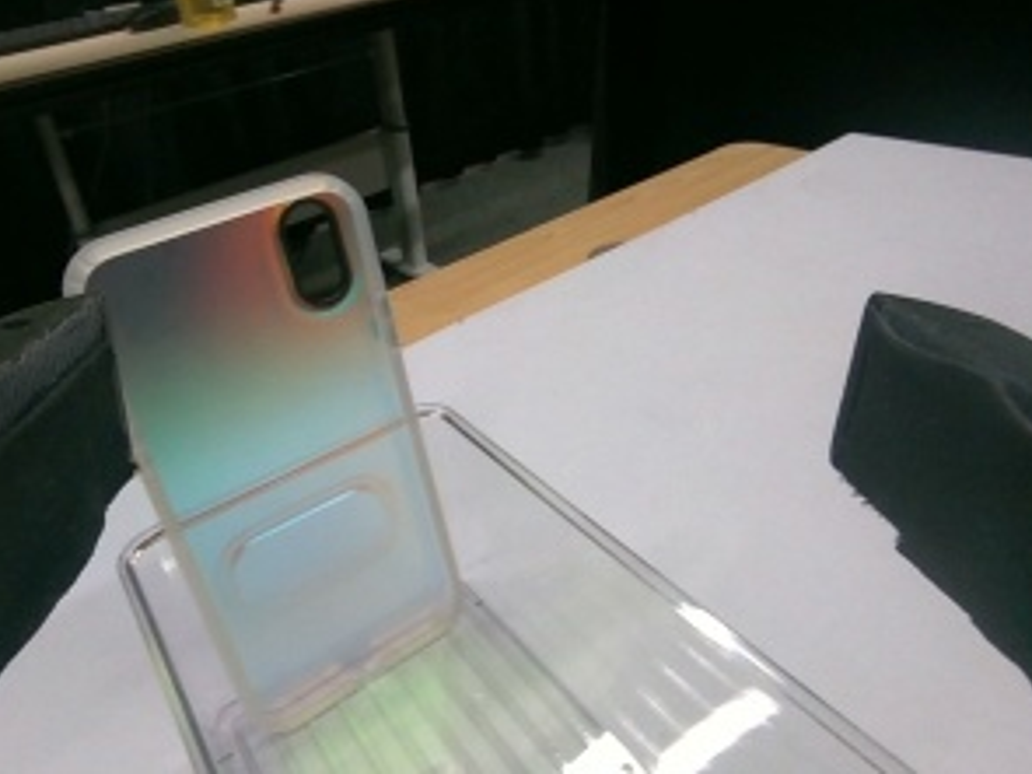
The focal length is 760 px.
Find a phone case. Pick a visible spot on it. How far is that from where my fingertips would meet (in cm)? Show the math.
Where the fingertips would meet: pixel (493, 367), depth ≈ 11.2 cm
Phone case: pixel (239, 288), depth ≈ 18.7 cm
Forward = object depth − fingertip depth = 18.7 − 11.2 = 7.5 cm
Right of the fingertips ≈ -5.6 cm
Down from the fingertips ≈ -1.8 cm
Total distance = √(forward² + right² + down²) = √(7.5² + (-5.6)² + (-1.8)²) = 9.5 cm
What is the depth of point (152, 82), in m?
0.948
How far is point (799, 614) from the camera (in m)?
0.236
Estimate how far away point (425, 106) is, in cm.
227.3
